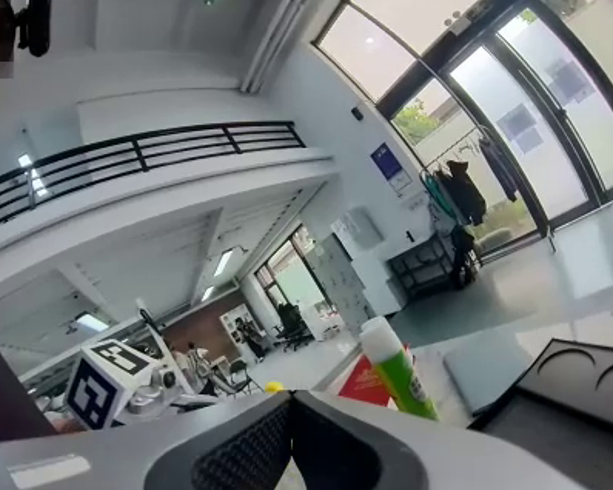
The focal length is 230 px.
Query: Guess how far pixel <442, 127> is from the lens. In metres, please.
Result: Roughly 2.723 m.
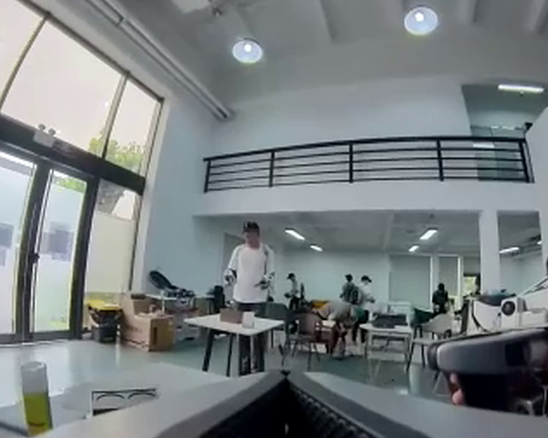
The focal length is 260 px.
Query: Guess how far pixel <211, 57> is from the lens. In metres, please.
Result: Roughly 5.148 m.
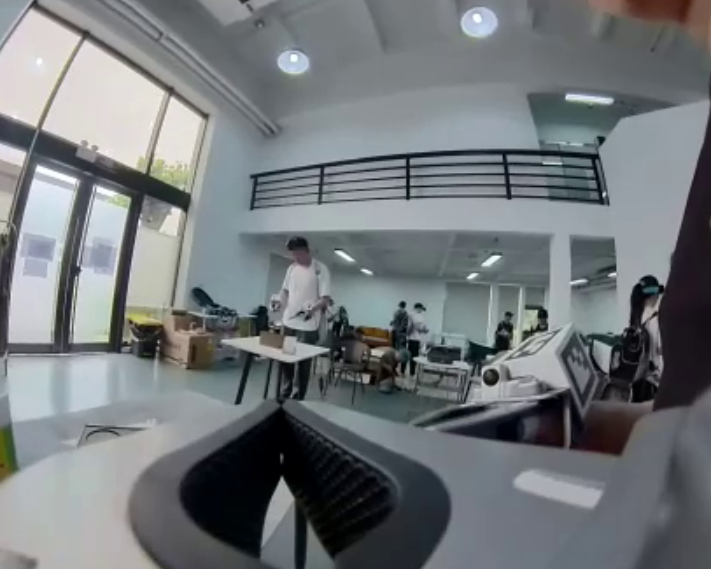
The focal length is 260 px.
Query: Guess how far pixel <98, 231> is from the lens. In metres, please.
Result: Roughly 2.308 m.
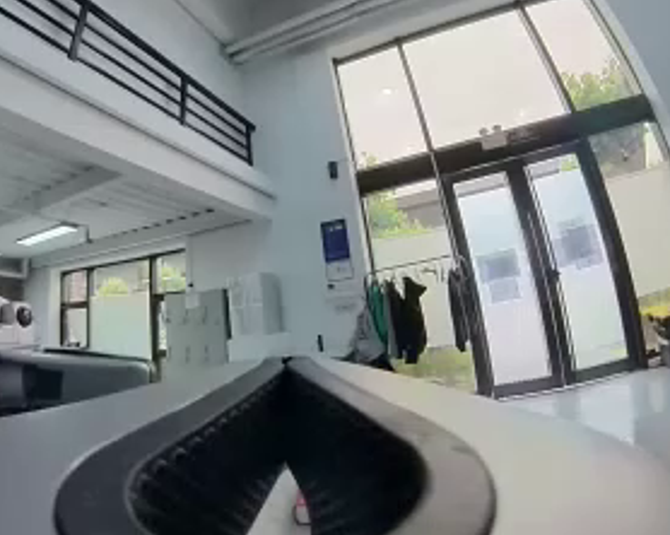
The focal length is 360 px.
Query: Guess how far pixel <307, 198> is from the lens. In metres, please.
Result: Roughly 4.130 m.
